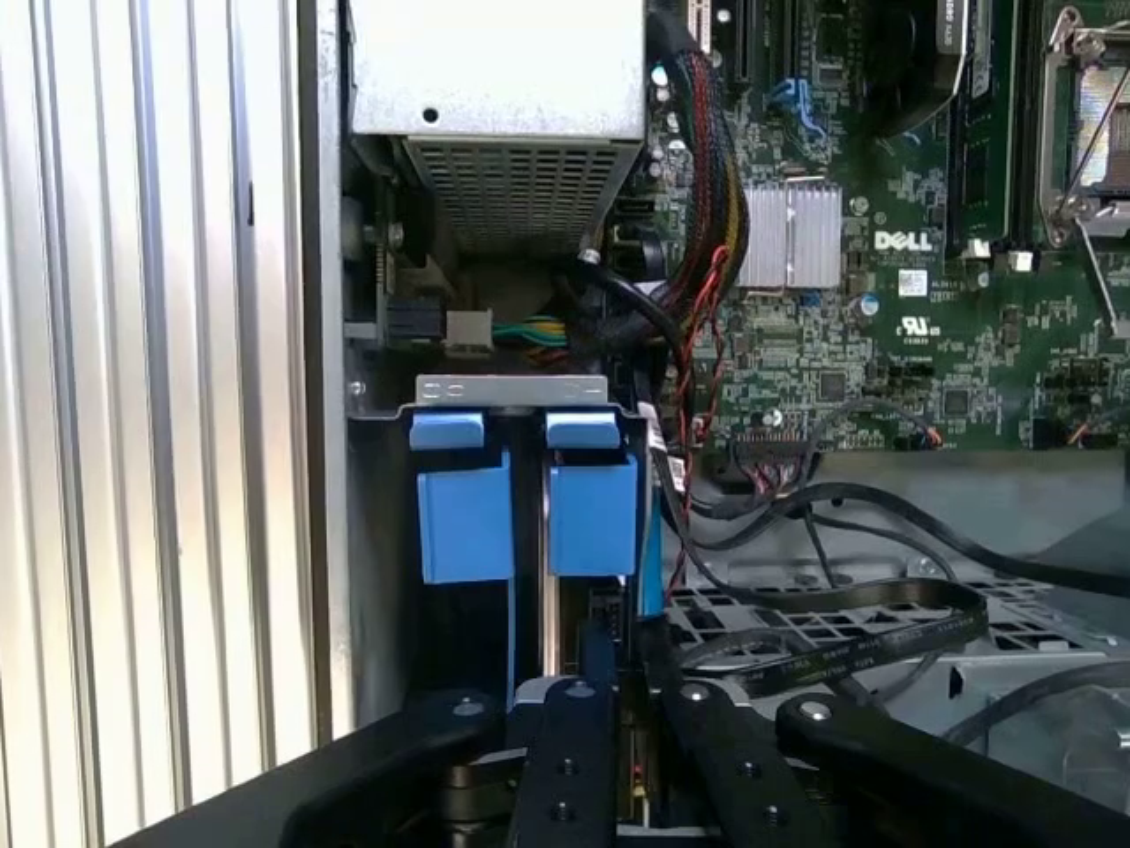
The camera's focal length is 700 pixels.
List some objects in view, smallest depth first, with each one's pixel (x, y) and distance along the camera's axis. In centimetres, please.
- silver heatsink: [527, 121], 14.7 cm
- blue plastic drive caddy: [465, 516], 16.2 cm
- blue plastic drive caddy: [594, 511], 16.4 cm
- black flat cable: [966, 737], 22.6 cm
- multicolored wire bundle: [717, 216], 22.9 cm
- multicolored wire bundle: [542, 331], 23.4 cm
- black cooling fan: [915, 50], 24.2 cm
- silver heatsink: [795, 237], 29.3 cm
- corrugated metal panel: [156, 622], 30.6 cm
- green motherboard: [950, 304], 30.8 cm

